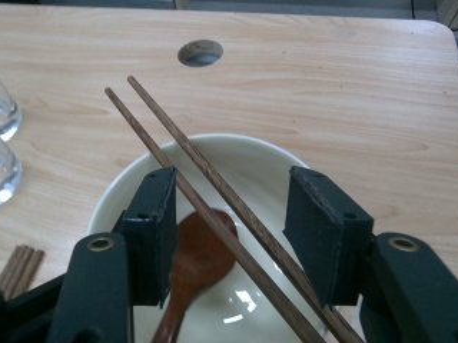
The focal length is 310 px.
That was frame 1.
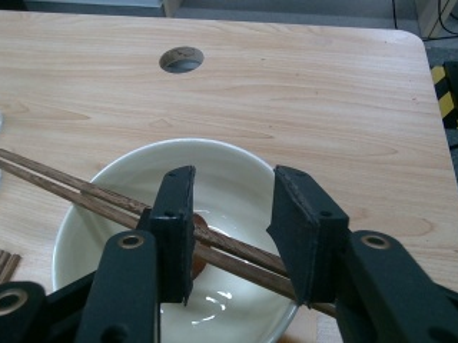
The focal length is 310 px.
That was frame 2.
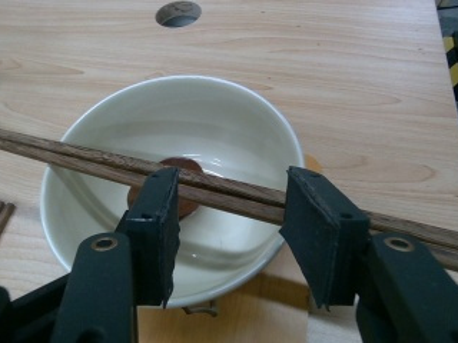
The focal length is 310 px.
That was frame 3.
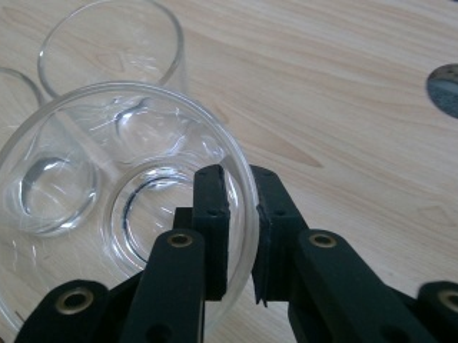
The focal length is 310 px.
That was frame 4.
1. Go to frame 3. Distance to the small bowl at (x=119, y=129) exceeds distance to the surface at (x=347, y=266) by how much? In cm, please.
10.2
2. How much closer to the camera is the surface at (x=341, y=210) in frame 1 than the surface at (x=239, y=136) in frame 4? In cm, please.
14.7
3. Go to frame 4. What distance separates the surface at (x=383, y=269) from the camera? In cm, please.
18.7
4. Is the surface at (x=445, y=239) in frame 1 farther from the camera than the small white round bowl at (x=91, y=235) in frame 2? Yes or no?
Yes.
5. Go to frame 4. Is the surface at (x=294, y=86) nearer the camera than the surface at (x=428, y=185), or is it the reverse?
surface at (x=428, y=185)
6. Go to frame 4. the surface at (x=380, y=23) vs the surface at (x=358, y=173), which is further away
surface at (x=380, y=23)
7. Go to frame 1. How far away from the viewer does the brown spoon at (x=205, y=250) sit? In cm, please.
17.4
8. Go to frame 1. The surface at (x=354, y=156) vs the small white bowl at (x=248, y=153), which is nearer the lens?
small white bowl at (x=248, y=153)
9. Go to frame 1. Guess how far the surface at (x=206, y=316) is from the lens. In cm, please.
18.6
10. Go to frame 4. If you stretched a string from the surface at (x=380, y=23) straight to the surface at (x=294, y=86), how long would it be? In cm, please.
9.5
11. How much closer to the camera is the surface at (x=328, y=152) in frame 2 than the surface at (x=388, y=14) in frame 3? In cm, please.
4.8
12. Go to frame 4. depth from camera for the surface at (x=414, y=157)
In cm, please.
21.4
